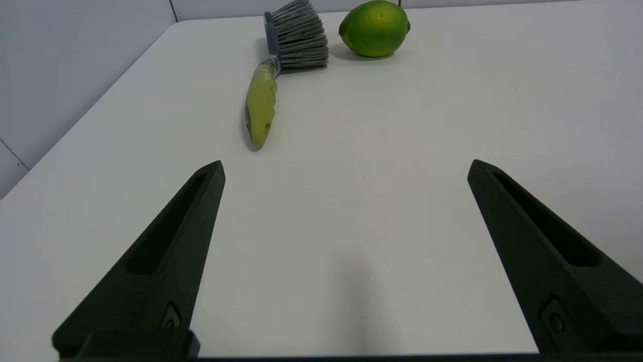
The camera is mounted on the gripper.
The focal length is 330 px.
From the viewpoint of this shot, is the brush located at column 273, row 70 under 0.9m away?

yes

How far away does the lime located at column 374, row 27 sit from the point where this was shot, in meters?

0.389m

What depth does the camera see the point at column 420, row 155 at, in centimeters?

28.4cm

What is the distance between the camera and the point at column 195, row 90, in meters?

0.397m

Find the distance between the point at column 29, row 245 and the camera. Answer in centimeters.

23.3cm

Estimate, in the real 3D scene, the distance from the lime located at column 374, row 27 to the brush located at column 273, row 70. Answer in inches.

5.3in

